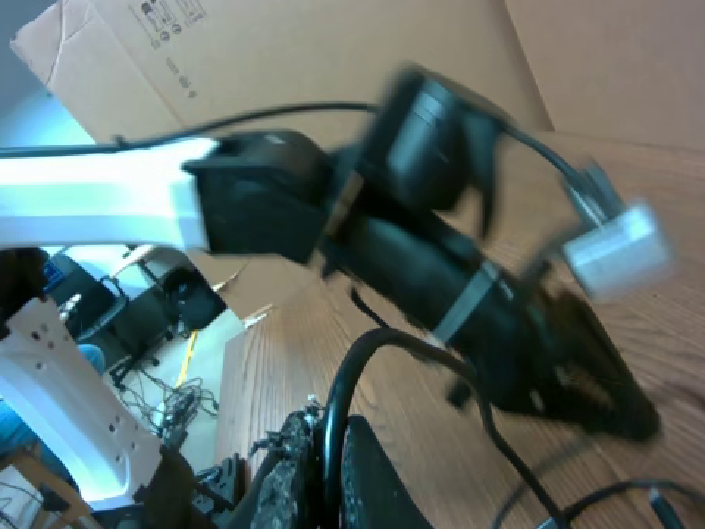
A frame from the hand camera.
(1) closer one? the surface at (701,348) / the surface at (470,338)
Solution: The surface at (470,338)
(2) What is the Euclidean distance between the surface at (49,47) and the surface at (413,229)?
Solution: 82 centimetres
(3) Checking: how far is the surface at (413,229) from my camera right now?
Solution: 27 centimetres
